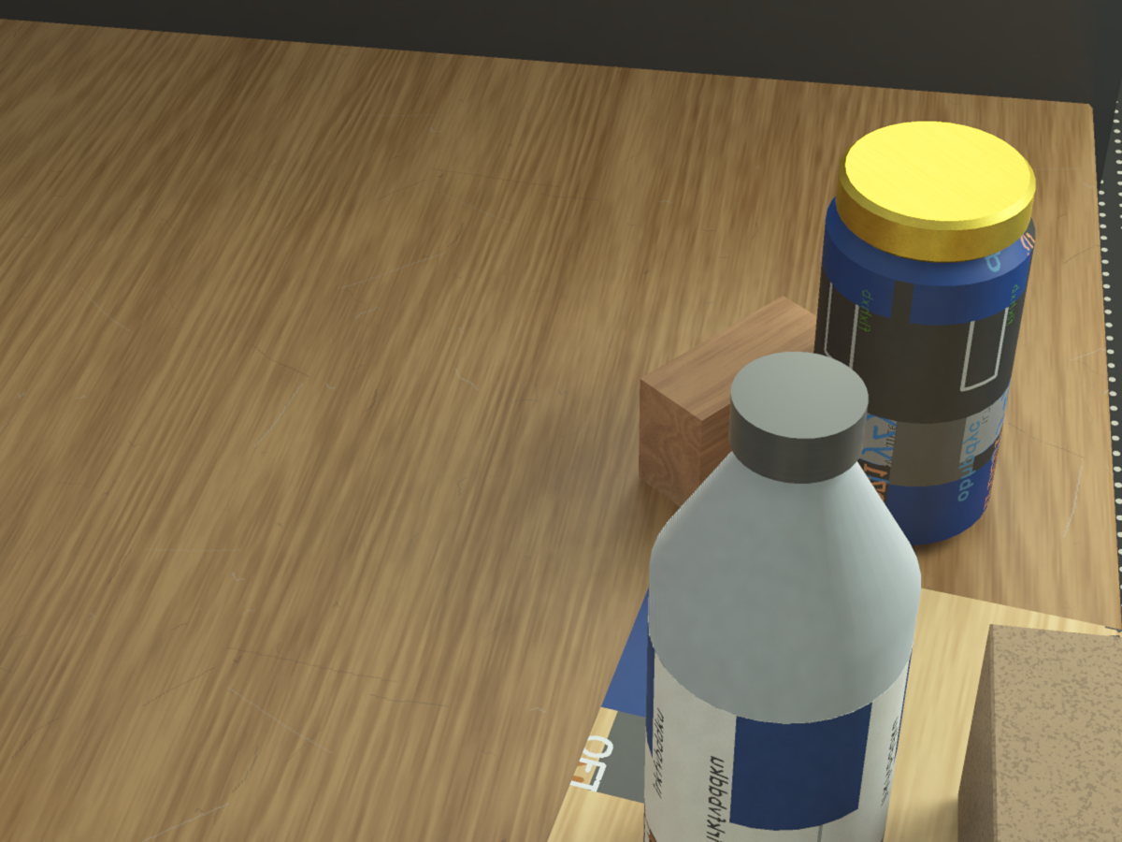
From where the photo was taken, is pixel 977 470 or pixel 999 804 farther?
pixel 977 470

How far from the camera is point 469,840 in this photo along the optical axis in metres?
0.547

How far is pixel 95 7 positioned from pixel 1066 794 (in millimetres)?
637

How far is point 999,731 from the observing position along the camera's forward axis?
0.479 metres

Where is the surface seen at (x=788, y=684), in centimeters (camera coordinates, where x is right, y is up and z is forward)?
(5.2, -6.0, 43.1)

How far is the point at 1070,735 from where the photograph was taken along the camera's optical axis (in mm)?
478

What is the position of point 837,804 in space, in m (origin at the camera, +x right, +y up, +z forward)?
(0.067, -0.093, 0.463)

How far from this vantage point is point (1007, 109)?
0.848 meters

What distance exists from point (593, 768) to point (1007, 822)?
146 mm

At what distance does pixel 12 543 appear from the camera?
2.115 feet

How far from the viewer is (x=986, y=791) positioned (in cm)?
47.9

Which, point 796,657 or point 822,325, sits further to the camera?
point 822,325

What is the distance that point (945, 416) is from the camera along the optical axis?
23.36 inches

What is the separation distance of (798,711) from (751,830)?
0.045 metres

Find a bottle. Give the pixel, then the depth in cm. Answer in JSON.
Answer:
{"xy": [780, 626], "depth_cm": 42.6}

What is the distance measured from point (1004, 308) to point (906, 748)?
0.445 feet

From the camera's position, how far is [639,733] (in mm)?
576

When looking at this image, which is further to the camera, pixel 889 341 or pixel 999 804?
pixel 889 341
